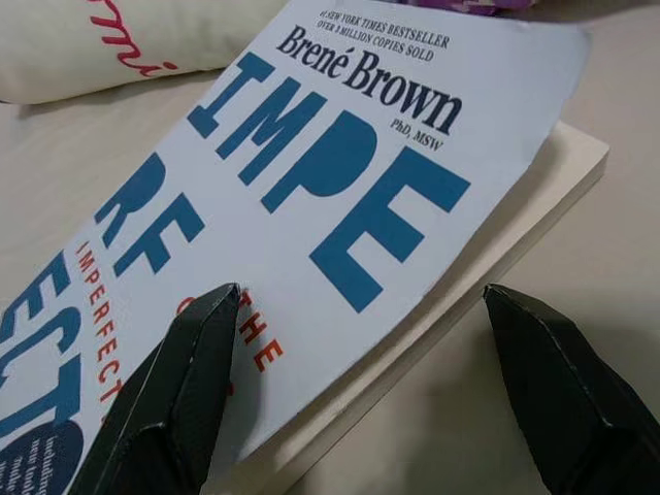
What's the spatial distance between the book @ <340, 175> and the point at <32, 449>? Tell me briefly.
Around 120 mm, point to point.
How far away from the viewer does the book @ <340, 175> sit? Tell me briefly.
Estimated at 120 mm.
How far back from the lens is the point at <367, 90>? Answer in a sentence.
Its depth is about 129 mm.
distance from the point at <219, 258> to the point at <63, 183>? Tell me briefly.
About 173 mm, straight-line.
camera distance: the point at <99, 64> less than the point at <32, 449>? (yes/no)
no
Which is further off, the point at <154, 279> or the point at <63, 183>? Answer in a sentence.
The point at <63, 183> lies farther out.
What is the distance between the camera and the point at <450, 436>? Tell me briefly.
Approximately 105 mm.
